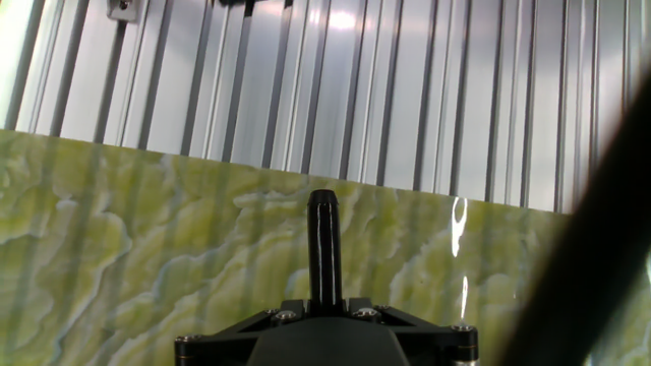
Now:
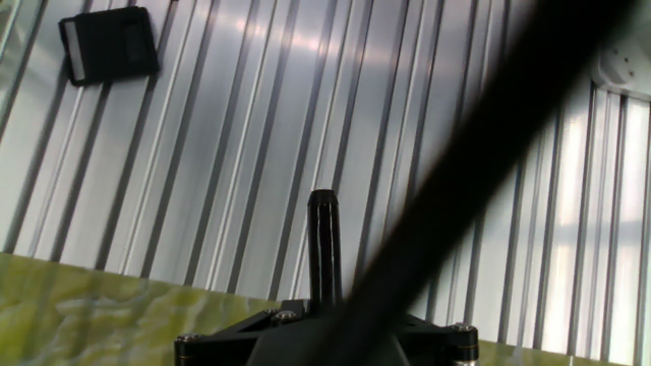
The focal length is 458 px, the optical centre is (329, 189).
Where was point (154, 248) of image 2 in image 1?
[308, 148]
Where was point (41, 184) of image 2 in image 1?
[203, 94]
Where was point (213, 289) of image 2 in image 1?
[363, 183]
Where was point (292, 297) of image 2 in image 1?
[434, 188]
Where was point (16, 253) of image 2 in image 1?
[189, 157]
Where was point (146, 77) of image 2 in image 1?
out of view
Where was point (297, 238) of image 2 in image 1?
[433, 135]
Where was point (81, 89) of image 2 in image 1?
[228, 8]
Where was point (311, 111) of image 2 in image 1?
[433, 19]
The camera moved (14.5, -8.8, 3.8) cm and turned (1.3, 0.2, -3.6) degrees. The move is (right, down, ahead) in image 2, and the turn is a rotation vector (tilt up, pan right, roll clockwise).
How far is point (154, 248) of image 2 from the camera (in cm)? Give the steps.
In image 1: (308, 148)
Lens distortion: small
With the camera's turn undone = (308, 148) rotated by (-1.3, -0.2, 3.6) degrees = (309, 157)
Disparity in x = 309 - 154 = 155 px
Pixels from centre = 309 - 329 = -20 px
Depth = (focal length * move right - pixels from centre * move ahead) / disparity = (458 * 14.5 - (-20) * 3.8) / 155 = (6641 - (-76)) / 155 = 6717 / 155 = 43.3 cm
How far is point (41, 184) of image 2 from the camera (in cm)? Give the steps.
In image 1: (203, 94)
Lens distortion: small
With the camera's turn undone = (203, 94) rotated by (-1.3, -0.2, 3.6) degrees = (208, 97)
Disparity in x = 208 - 41 = 167 px
Pixels from centre = 208 - 329 = -121 px
Depth = (focal length * move right - pixels from centre * move ahead) / disparity = (458 * 14.5 - (-121) * 3.8) / 167 = (6641 - (-459.8)) / 167 = 7100.8 / 167 = 42.5 cm
